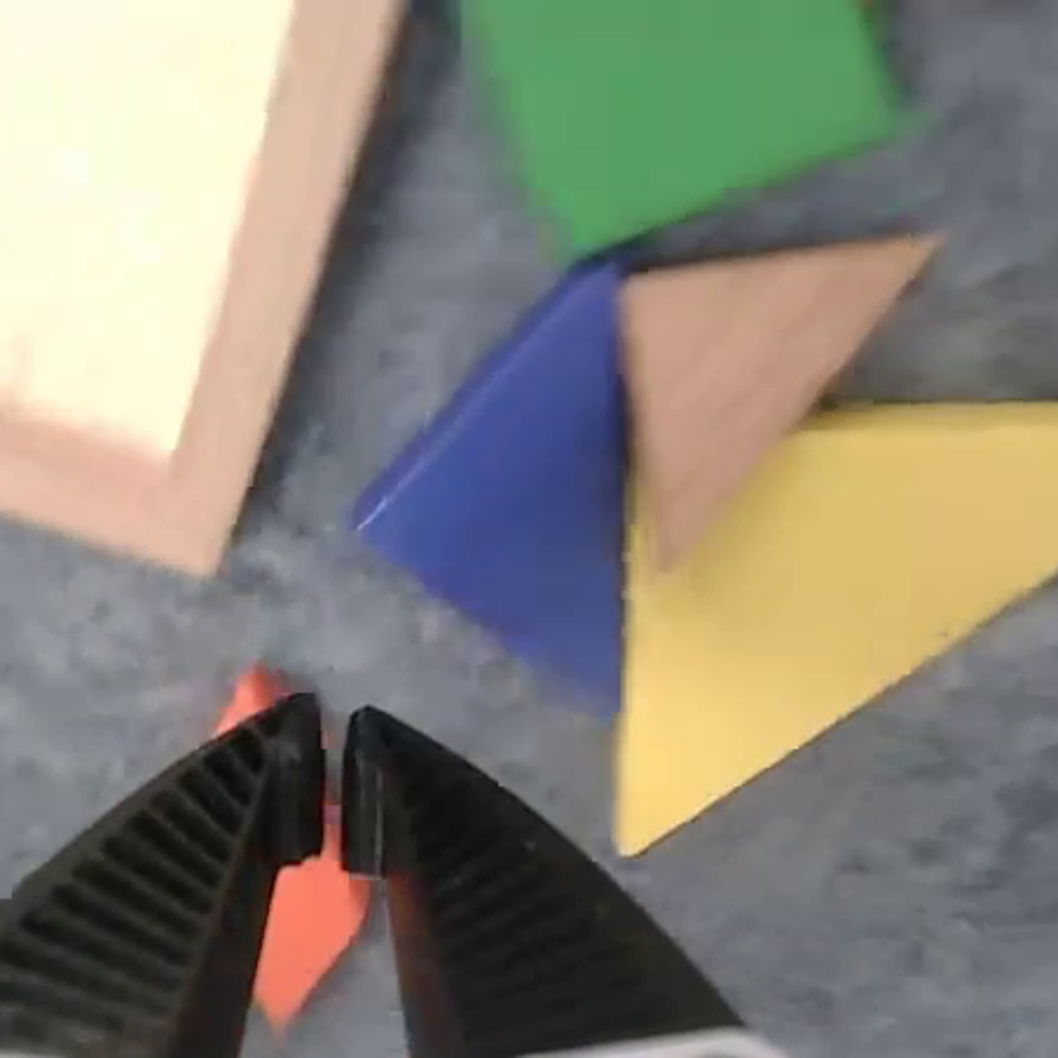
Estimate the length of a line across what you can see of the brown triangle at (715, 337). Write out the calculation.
Physical size ≈ 2.5 cm
Opposite edges: (642, 276), (806, 413)
Size in the image = √((806 - 642)² + (413 - 276)²) = 214 px
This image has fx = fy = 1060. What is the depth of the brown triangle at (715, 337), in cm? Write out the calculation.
Depth = focal length × physical size / size in the image = 1060 × 2.5 / 214 = 12.4 cm
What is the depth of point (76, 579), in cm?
15.2
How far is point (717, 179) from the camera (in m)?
0.112
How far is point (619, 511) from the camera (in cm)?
13.5
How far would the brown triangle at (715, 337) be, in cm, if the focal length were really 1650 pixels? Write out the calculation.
Depth = focal length × physical size / size in the image = 1650 × 2.5 / 214 = 19.3 cm
